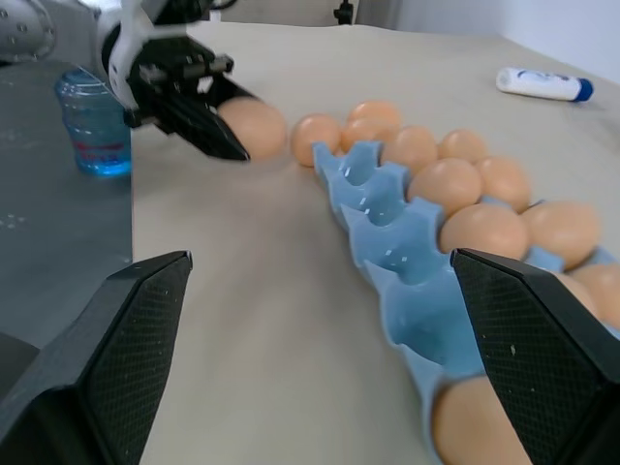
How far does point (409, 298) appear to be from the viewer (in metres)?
0.195

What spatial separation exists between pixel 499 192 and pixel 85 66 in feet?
1.044

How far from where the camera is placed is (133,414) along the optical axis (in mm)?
67

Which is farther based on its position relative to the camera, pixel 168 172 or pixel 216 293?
pixel 168 172

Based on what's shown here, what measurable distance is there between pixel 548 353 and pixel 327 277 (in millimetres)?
171

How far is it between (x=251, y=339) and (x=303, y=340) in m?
0.027

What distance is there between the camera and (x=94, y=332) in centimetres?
6.2

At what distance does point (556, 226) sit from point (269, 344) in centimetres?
18.1

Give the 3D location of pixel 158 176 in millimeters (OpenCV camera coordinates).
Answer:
(-113, -40, 300)

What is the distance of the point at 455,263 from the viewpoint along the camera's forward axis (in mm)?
103

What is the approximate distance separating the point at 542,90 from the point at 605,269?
45.3 cm

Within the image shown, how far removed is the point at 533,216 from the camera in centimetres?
23.5

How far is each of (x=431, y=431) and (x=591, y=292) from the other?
0.113 meters

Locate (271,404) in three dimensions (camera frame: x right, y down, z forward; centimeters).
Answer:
(-1.4, 7.8, 16.9)

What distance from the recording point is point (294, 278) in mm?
230

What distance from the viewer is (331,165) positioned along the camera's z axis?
0.297 m

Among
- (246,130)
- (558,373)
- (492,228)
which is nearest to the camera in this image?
(558,373)

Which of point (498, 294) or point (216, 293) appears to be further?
point (216, 293)

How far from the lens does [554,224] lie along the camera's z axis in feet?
0.747

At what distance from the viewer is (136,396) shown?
0.069m

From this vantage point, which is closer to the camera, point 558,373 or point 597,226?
point 558,373

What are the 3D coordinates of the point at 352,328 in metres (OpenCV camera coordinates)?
(0.026, 0.054, 0.205)

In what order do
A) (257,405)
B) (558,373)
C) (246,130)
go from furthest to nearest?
1. (246,130)
2. (257,405)
3. (558,373)
